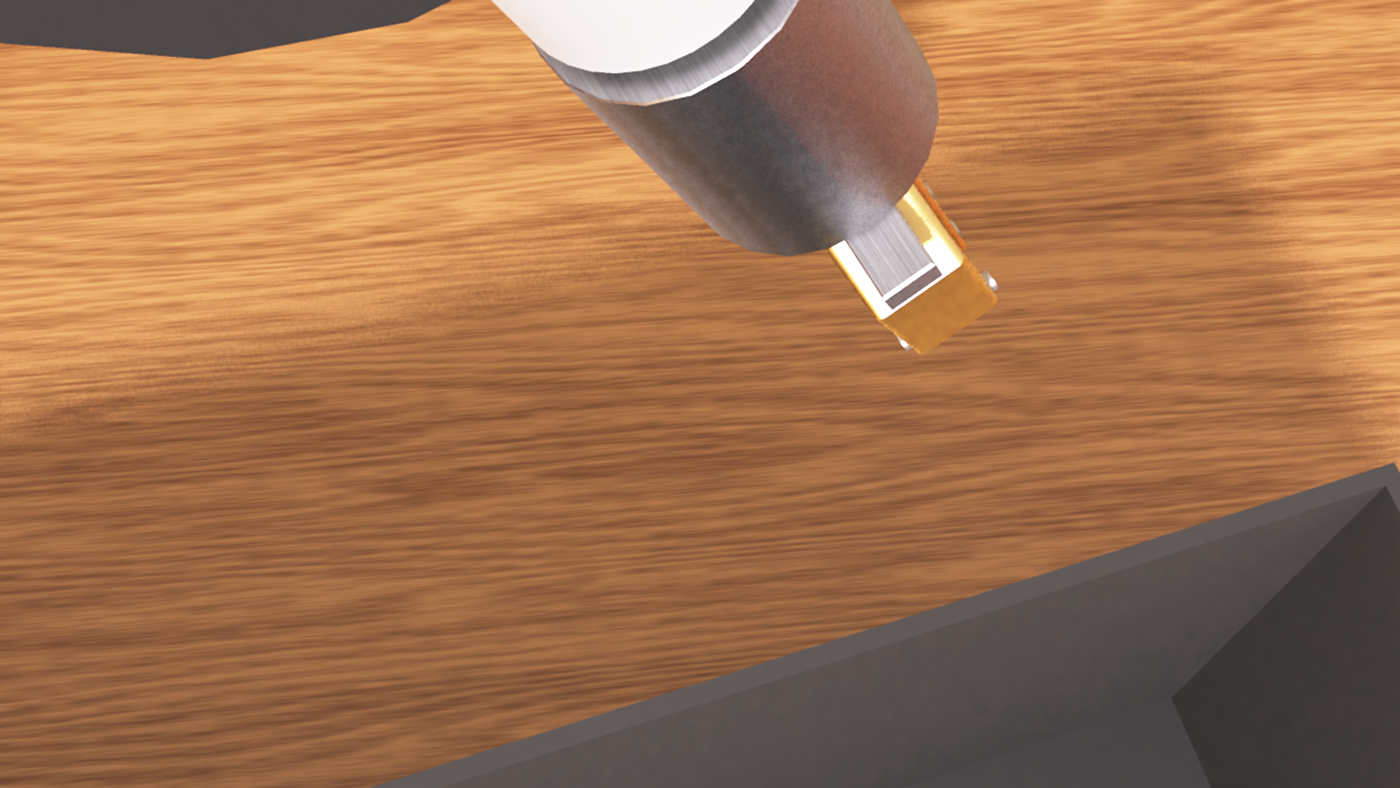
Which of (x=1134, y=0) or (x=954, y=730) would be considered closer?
(x=954, y=730)

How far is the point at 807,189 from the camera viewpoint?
1.070 ft

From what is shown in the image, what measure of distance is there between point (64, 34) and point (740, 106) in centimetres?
11.8

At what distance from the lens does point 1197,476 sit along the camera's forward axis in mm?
581

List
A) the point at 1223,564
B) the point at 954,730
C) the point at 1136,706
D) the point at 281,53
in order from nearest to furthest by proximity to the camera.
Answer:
the point at 1223,564 → the point at 954,730 → the point at 1136,706 → the point at 281,53

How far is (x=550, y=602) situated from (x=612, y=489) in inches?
1.56

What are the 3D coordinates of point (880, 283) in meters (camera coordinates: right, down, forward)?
(0.032, -0.020, 0.340)

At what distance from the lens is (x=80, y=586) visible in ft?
1.811

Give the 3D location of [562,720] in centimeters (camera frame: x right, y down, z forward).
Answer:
(-3.9, 9.3, 54.2)

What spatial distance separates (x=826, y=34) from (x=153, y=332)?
345 mm

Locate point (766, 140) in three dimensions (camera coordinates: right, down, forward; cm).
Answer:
(1.1, -4.1, 30.9)

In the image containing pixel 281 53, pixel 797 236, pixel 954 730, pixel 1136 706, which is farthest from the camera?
pixel 281 53

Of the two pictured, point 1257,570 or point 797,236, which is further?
point 1257,570

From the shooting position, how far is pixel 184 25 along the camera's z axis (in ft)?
0.693

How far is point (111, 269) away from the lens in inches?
23.39

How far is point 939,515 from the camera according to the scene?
57.2cm

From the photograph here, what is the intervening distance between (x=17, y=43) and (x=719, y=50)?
11.5cm

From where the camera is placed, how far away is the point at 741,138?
1.005 feet

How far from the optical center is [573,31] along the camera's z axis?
0.283 m

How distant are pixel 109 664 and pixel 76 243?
0.453 ft

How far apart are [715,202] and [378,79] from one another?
0.323 meters

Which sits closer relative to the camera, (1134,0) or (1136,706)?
(1136,706)

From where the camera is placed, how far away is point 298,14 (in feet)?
0.703
